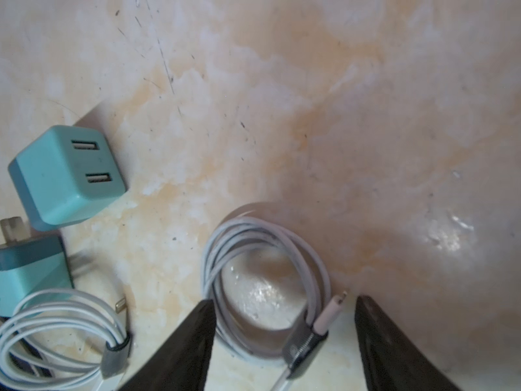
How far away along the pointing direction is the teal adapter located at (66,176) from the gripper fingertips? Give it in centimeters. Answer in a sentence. The axial distance from the jaws to the teal adapter located at (66,176) is 4.0 centimetres.
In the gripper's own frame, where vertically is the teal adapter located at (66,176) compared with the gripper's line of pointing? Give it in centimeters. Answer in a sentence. In the tool frame, the up-or-down offset from the tool line to the teal adapter located at (66,176) is 4.5 centimetres up.
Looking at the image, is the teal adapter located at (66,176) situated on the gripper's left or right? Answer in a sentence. To bring the tool in line with the teal adapter located at (66,176), nudge it left.
